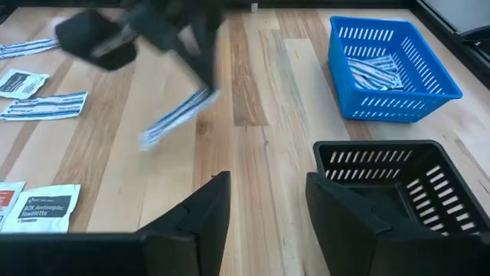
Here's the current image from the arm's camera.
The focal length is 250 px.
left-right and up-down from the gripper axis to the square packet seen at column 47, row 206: Left by 188 mm / down by 79 mm.
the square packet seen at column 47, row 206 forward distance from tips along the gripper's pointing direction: 88 mm.
